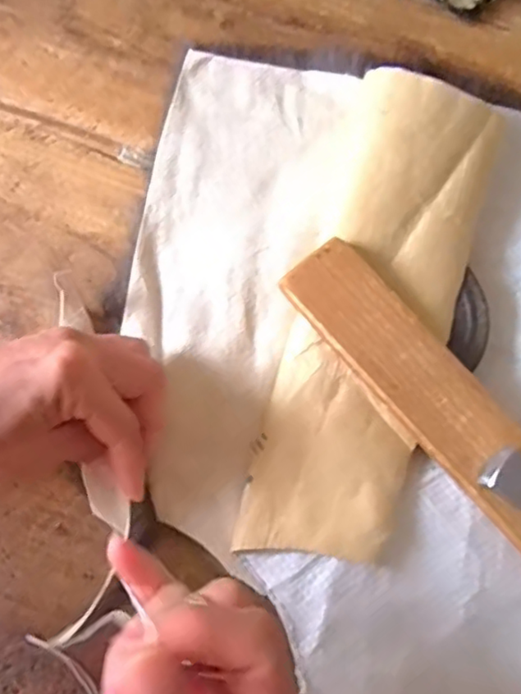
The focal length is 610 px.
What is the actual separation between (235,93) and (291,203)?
83 millimetres

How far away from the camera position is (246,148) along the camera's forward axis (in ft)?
1.248

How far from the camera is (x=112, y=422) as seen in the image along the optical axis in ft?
0.966

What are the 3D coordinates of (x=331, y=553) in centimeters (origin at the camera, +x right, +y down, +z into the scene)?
(3.6, 10.7, 32.8)

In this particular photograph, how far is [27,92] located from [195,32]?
11.8cm

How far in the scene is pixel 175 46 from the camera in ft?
1.284

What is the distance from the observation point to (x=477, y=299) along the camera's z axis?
358 millimetres

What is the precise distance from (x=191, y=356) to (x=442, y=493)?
0.157 metres

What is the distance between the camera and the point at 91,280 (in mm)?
361

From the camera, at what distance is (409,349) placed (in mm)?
334

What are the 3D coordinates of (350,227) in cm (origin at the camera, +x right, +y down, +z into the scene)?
(5.1, -6.9, 35.1)

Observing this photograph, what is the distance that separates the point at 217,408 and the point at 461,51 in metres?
0.287

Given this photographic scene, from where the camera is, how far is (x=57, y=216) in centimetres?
36.6

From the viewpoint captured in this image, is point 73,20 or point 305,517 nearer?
point 305,517

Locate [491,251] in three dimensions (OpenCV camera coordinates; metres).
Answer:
(0.137, -0.058, 0.375)

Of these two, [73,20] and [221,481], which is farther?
[73,20]

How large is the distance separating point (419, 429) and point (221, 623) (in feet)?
0.562

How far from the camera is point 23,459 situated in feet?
0.967

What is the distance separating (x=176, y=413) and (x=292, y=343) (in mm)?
77

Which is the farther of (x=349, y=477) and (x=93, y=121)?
(x=93, y=121)

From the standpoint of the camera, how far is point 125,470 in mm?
310
